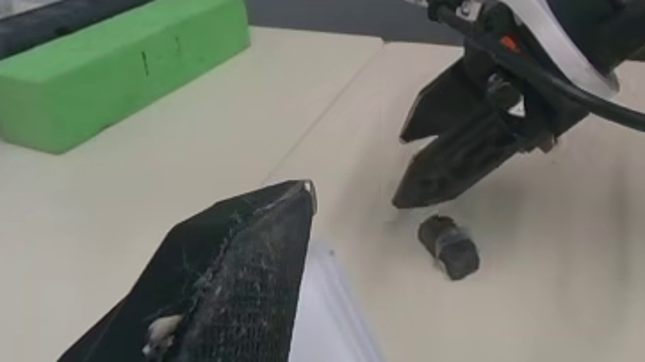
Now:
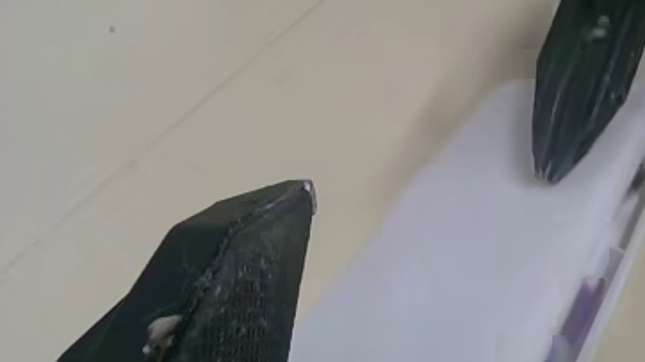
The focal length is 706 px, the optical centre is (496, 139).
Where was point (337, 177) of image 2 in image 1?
out of view
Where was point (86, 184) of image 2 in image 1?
out of view
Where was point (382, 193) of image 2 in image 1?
out of view
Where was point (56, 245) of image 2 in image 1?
out of view
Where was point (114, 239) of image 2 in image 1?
out of view
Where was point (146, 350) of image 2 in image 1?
on the gripper
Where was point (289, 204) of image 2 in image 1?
on the gripper
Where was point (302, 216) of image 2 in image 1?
on the gripper
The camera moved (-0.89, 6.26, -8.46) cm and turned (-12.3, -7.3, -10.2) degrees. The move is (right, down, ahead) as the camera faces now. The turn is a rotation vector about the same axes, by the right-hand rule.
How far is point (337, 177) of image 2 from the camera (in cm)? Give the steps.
Match in image 1: out of view, so can't triangulate
Depth ≈ 31.7 cm
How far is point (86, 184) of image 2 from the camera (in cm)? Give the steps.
Match in image 1: out of view, so can't triangulate
Depth ≈ 30.7 cm
